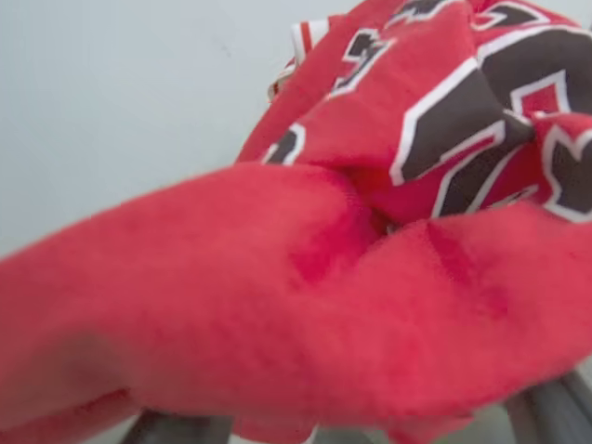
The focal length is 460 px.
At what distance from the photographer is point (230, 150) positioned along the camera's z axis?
82.7 centimetres

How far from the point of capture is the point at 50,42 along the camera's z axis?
0.574 metres

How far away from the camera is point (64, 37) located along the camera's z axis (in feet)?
1.902

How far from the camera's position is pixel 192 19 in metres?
0.661

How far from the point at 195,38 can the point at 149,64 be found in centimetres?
7.7

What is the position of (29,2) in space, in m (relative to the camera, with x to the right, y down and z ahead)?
(-0.294, -0.244, 0.539)

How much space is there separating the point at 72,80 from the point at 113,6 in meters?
0.106

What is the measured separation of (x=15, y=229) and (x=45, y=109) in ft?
0.586

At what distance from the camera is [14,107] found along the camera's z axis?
588 millimetres

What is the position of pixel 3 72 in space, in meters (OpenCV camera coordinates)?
(-0.334, -0.171, 0.561)

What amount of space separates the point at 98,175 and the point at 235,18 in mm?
308

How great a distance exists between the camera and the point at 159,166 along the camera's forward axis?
2.486 feet

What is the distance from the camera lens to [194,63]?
2.299 ft

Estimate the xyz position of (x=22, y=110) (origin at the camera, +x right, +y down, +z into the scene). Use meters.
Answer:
(-0.331, -0.136, 0.595)

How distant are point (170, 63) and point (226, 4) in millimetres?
118

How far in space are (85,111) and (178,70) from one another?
14.0 centimetres

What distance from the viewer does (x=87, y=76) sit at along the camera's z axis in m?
0.620

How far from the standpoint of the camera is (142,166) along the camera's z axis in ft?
2.425
